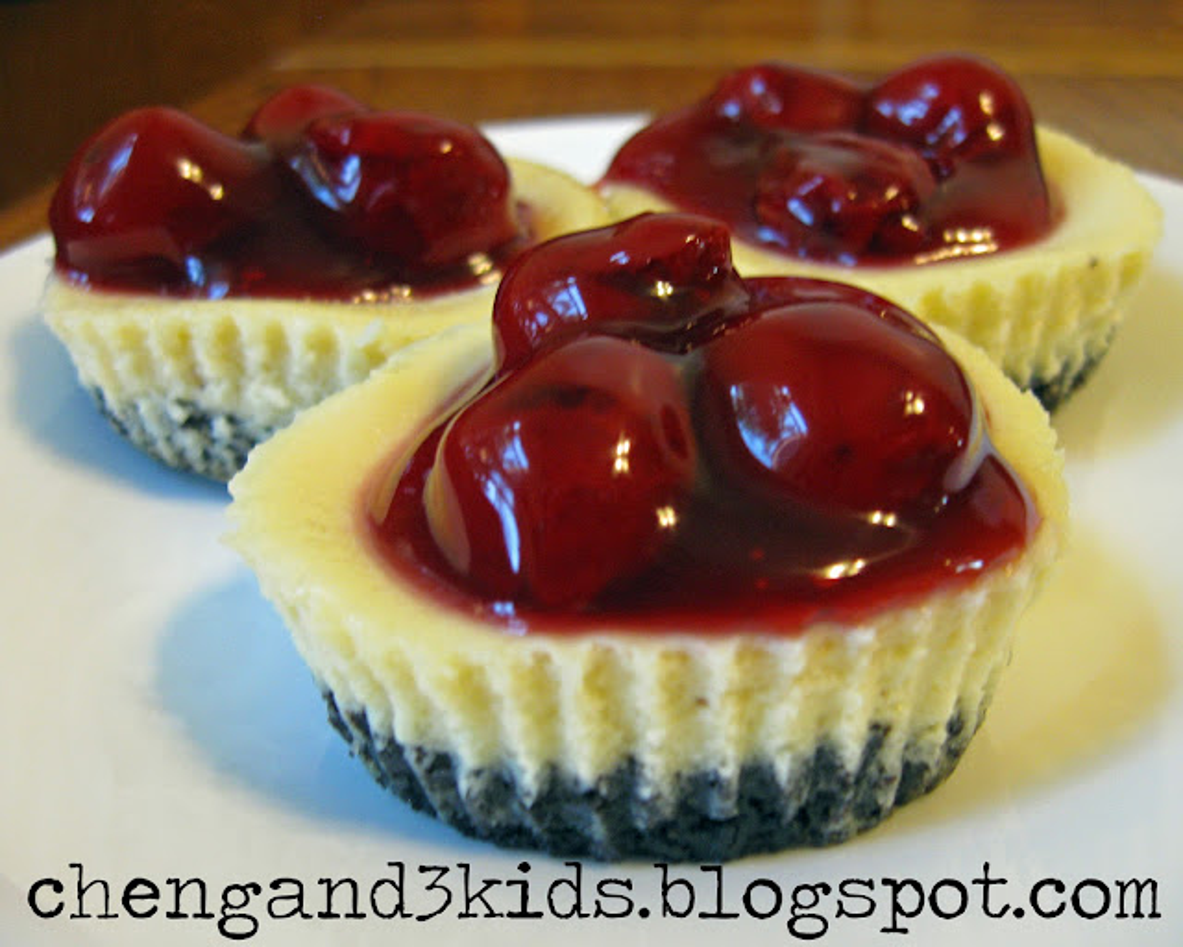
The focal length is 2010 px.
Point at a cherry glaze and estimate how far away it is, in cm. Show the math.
Pixel: (699, 454)
Endpoints: (378, 476), (993, 448)
Apparent size = √((993 - 378)² + (476 - 448)²) = 616 px
Real size ≈ 4.9 cm
Depth = focal length · real size / apparent size = 2010 · 4.9 / 616 = 16.0 cm
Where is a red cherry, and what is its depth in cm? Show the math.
Pixel: (841, 407)
Endpoints: (705, 374), (982, 444)
Apparent size = √((982 - 705)² + (444 - 374)²) = 286 px
Real size ≈ 2.3 cm
Depth = focal length · real size / apparent size = 2010 · 2.3 / 286 = 16.2 cm
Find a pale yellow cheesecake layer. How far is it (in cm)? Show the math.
Pixel: (607, 668)
Endpoints: (244, 557), (999, 668)
Apparent size = √((999 - 244)² + (668 - 557)²) = 763 px
Real size ≈ 6.2 cm
Depth = focal length · real size / apparent size = 2010 · 6.2 / 763 = 16.3 cm
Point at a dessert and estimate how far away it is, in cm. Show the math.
Pixel: (658, 555)
Endpoints: (259, 578), (1058, 526)
Apparent size = √((1058 - 259)² + (578 - 526)²) = 801 px
Real size ≈ 6.5 cm
Depth = focal length · real size / apparent size = 2010 · 6.5 / 801 = 16.3 cm
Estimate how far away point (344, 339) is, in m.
0.21
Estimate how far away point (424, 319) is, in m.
0.21
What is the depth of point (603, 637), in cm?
15.5
